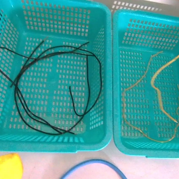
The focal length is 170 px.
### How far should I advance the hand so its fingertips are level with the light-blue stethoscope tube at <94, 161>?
211 mm

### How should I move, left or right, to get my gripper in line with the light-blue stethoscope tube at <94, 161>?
left

